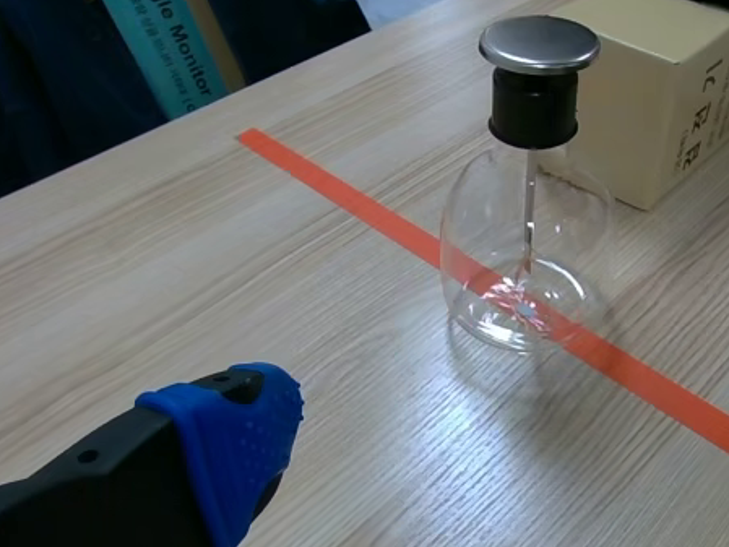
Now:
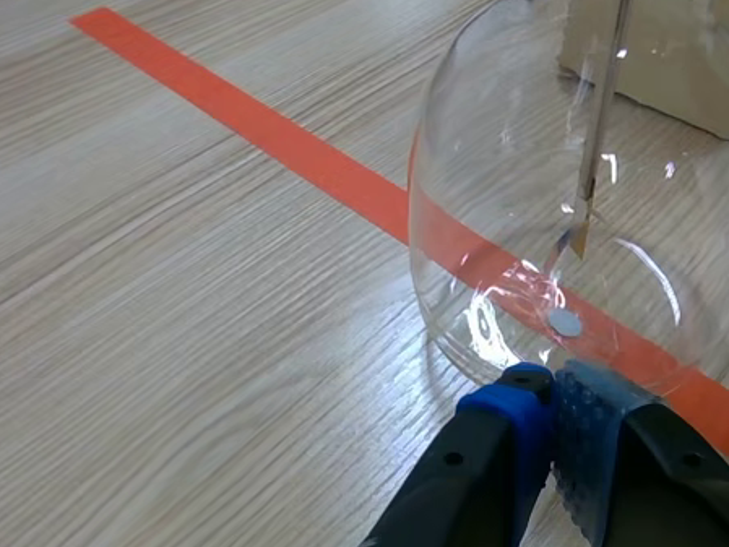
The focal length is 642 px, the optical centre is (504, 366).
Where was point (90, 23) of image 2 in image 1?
[246, 139]
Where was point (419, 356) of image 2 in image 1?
[445, 326]
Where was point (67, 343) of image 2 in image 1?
[258, 319]
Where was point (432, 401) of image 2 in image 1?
[451, 348]
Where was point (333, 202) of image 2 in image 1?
[398, 245]
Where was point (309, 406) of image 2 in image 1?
[387, 349]
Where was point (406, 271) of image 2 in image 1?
[439, 283]
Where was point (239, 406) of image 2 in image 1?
[351, 349]
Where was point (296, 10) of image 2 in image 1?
[373, 128]
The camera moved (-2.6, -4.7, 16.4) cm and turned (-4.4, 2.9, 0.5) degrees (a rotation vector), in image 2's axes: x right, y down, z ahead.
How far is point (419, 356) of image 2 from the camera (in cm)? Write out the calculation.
Match in image 1: (445, 326)
Lens distortion: small
Without the rotation = (445, 326) rotated by (4.4, -2.9, -0.5) degrees = (411, 276)
Disparity in y = 276 − 356 = -80 px
Pixels from centre = 276 − 366 = -90 px
Depth = (focal length × move down − pixels from centre × move ahead) / disparity = (642 × (-4.7) − (-90) × 16.4) / (-80) = (-3017.4 − (-1476)) / (-80) = -1541.4 / (-80) = 19.3 cm
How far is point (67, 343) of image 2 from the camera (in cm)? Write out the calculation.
Match in image 1: (258, 319)
Lens distortion: small
Without the rotation = (258, 319) rotated by (4.4, -2.9, -0.5) degrees = (217, 270)
Disparity in x = 217 − 67 = 150 px
Pixels from centre = 217 − 504 = -287 px
Depth = (focal length × move right − pixels from centre × move ahead) / disparity = (642 × (-2.6) − (-287) × 16.4) / 150 = (-1669.2 − (-4706.8)) / 150 = 3037.6 / 150 = 20.3 cm
